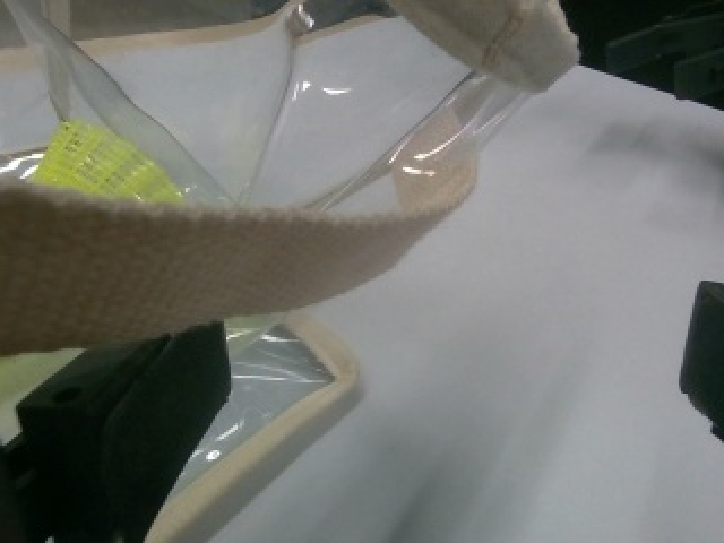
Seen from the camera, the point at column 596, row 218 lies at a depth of 30.0 cm.
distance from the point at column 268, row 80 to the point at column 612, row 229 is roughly 29.1 cm
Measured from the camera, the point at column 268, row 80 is 41.0 cm away.
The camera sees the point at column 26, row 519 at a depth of 6.0 cm.
